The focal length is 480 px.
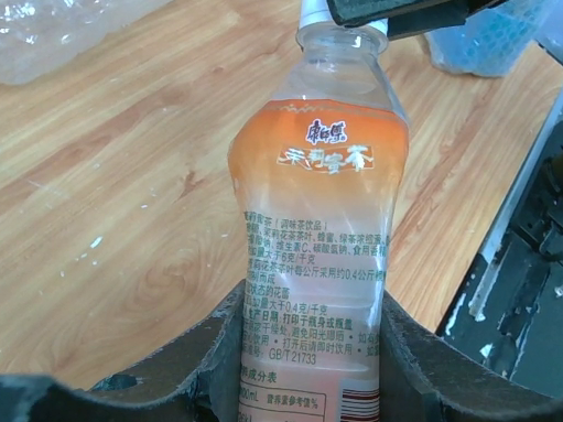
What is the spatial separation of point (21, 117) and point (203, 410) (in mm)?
295

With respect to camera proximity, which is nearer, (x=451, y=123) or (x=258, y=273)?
(x=258, y=273)

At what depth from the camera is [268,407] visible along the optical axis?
0.362ft

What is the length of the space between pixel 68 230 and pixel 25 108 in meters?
0.091

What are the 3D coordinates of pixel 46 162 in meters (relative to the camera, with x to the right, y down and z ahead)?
(-0.144, -0.030, 0.306)

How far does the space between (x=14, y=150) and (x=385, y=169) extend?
0.266 meters

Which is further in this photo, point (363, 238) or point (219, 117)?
point (219, 117)

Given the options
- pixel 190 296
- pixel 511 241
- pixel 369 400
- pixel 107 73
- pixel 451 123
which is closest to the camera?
pixel 369 400

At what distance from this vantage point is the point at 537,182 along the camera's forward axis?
459 mm

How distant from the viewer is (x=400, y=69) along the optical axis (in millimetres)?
479

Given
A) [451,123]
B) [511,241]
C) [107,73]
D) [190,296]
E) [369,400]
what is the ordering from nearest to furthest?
[369,400] < [190,296] < [107,73] < [511,241] < [451,123]

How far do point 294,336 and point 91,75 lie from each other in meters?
0.301

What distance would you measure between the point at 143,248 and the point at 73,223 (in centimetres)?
4.3

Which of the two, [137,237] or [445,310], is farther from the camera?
[445,310]

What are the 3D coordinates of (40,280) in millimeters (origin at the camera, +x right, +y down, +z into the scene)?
(-133, 39, 271)

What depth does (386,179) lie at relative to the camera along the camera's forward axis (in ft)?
0.379

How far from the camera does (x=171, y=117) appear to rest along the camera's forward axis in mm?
355

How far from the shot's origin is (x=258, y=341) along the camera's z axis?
114 millimetres

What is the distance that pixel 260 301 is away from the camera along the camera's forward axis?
115 mm

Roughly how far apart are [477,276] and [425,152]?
0.122 metres

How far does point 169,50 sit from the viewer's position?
15.17 inches

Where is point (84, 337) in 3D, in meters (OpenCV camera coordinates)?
(-0.107, 0.069, 0.264)

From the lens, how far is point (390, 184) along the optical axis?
117 mm
